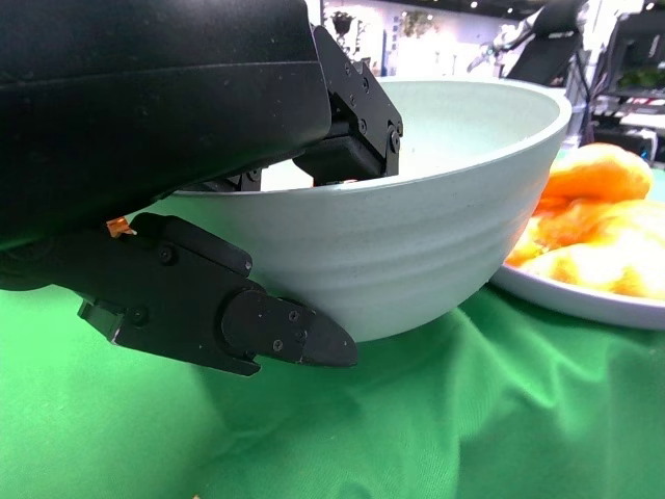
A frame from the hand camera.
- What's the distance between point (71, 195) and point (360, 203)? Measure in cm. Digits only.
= 7.1
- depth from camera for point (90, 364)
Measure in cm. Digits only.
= 17.7
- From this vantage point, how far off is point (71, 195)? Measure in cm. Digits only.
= 6.4
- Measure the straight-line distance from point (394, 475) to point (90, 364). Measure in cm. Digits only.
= 13.7
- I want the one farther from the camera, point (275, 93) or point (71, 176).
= point (275, 93)
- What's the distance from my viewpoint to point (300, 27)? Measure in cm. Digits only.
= 9.7
